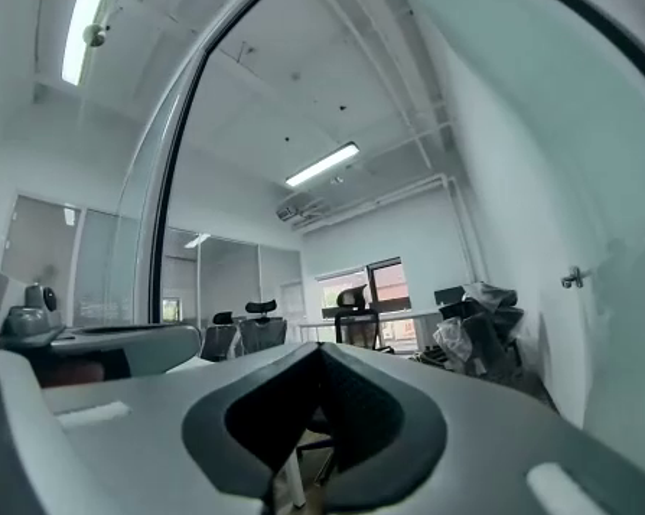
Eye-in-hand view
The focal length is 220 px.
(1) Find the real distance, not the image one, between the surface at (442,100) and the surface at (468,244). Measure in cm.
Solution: 240.0 cm
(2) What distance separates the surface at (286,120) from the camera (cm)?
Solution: 299.4 cm
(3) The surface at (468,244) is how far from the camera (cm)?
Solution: 336.4 cm
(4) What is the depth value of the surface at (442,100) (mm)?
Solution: 2466 mm
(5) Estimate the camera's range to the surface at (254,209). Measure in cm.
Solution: 456.4 cm
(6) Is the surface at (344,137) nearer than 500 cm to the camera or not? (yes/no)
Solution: yes
